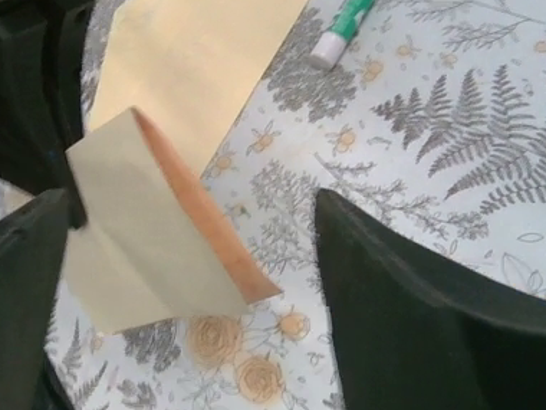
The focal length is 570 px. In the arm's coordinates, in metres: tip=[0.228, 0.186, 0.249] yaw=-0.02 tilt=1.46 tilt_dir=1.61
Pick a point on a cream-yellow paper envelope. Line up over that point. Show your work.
Cream-yellow paper envelope: at (196, 42)
Where the gripper would land: (364, 361)
Gap right in the image ≈ -0.106 m
Gap up in the image ≈ 0.277 m
Image right, in the arm's axes = (cos(yaw), sin(yaw)) = (cos(-0.02), sin(-0.02)) = (1.000, -0.020)
Image up, in the arm's axes = (-sin(yaw), cos(yaw)) = (0.020, 1.000)
Move = gap right × image right + gap up × image up = -0.106 × (1.000, -0.020) + 0.277 × (0.020, 1.000) = (-0.100, 0.279) m
Target = tip + move = (0.228, 0.186) + (-0.100, 0.279) = (0.128, 0.465) m
Length of the move = √((-0.100)² + 0.279²) = 0.296 m
Lined up already (within 0.02 m)? 0.296 ≥ 0.02, so no
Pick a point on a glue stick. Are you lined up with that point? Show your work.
Glue stick: at (332, 43)
Where the gripper would land: (364, 361)
Gap right in the image ≈ 0.015 m, after correcting for the viewing angle (in raw pixels, the point is left of the landing spot)
Gap up in the image ≈ 0.220 m
Image right, in the arm's axes = (cos(yaw), sin(yaw)) = (cos(-0.02), sin(-0.02)) = (1.000, -0.020)
Image up, in the arm's axes = (-sin(yaw), cos(yaw)) = (0.020, 1.000)
Move = gap right × image right + gap up × image up = 0.015 × (1.000, -0.020) + 0.220 × (0.020, 1.000) = (0.019, 0.220) m
Target = tip + move = (0.228, 0.186) + (0.019, 0.220) = (0.247, 0.406) m
Length of the move = √(0.019² + 0.220²) = 0.221 m
Lined up (within 0.02 m)? 0.221 ≥ 0.02, so no
